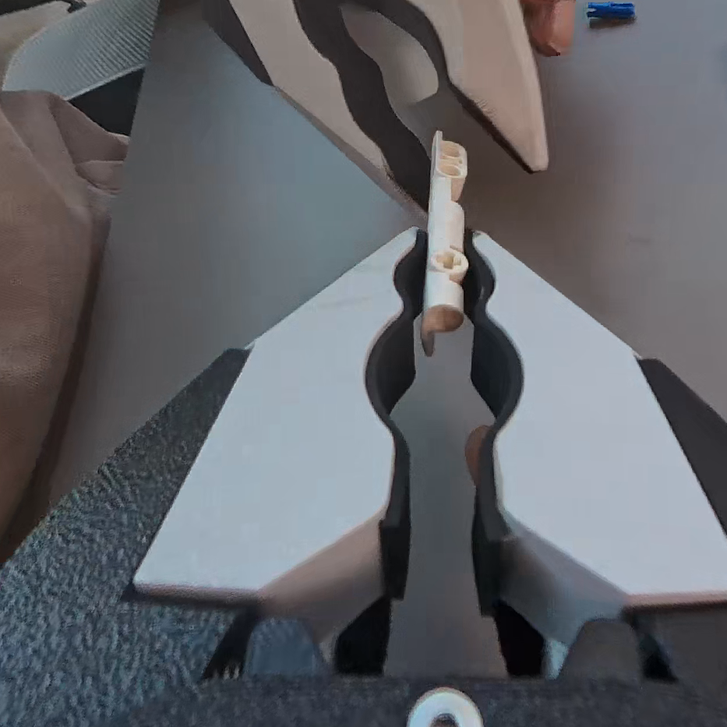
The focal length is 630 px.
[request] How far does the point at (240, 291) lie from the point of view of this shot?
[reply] ~23.4 cm
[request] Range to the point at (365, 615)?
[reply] ~17.4 cm
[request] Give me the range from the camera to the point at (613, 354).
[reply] ~9.1 cm
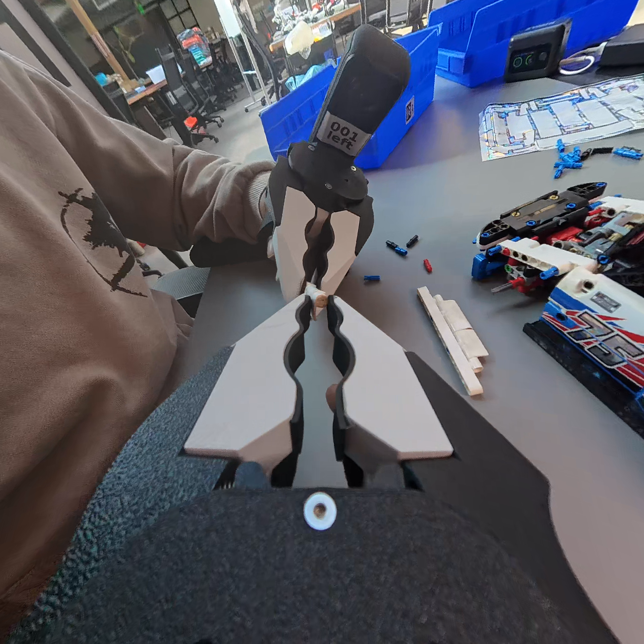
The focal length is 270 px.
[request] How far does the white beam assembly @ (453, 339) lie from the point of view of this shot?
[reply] ~20.0 cm
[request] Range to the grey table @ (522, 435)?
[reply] ~15.7 cm
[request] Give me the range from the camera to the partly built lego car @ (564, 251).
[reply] ~17.7 cm
